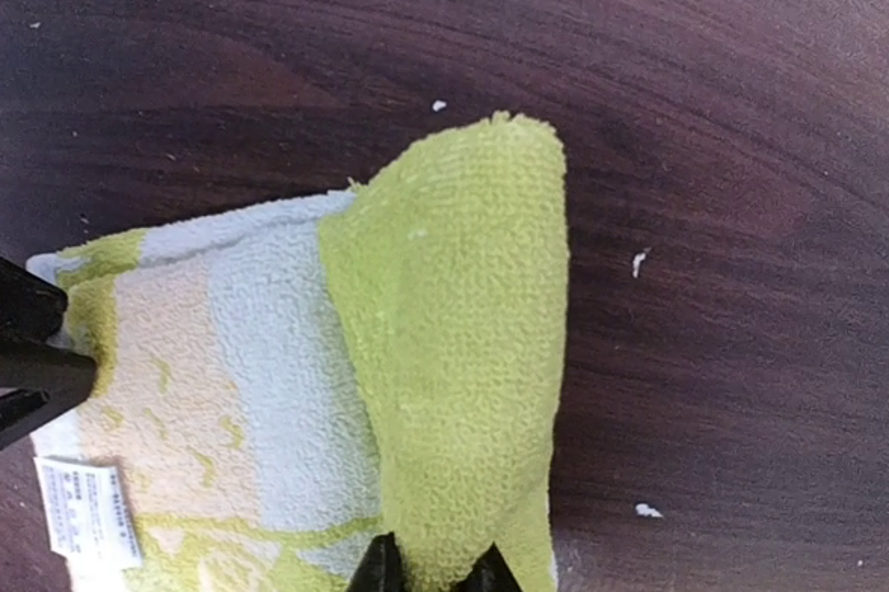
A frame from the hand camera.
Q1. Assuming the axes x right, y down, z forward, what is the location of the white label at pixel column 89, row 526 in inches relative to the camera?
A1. (-3.8, 2.8, 4.5)

